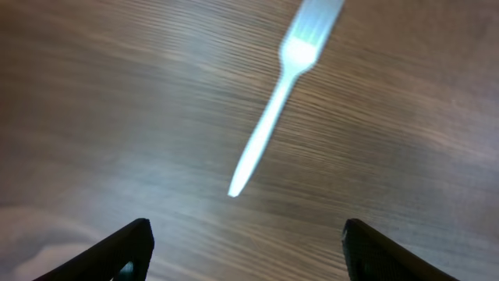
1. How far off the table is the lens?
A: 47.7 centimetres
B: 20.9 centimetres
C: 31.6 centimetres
B
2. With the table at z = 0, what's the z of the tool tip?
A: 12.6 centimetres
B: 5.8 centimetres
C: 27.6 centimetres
A
